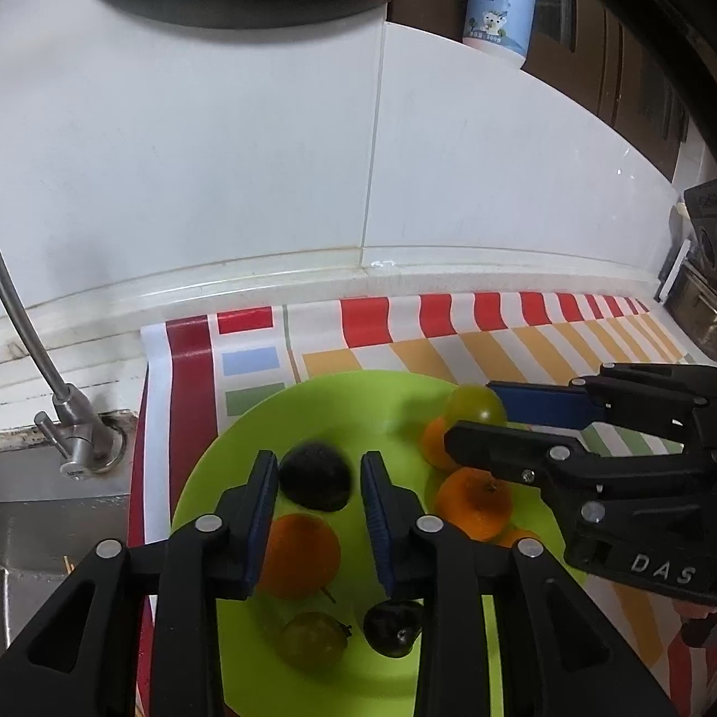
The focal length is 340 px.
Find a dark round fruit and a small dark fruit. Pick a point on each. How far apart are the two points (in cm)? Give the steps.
Dark round fruit: pixel (315, 486), depth ≈ 11.6 cm
Small dark fruit: pixel (391, 626), depth ≈ 10.7 cm
Gap across the image ≈ 6.9 cm
Depth gap = 11.6 - 10.7 = 0.9 cm
Total distance = sqrt(gap across the image^2 + depth gap^2) = sqrt(6.9^2 + 0.9^2) = 7.0 cm
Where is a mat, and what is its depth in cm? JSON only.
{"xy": [433, 330], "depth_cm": 28.3}
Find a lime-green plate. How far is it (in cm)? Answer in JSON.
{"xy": [378, 397], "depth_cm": 20.6}
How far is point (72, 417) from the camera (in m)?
0.164
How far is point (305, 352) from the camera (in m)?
0.258
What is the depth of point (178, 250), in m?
0.216
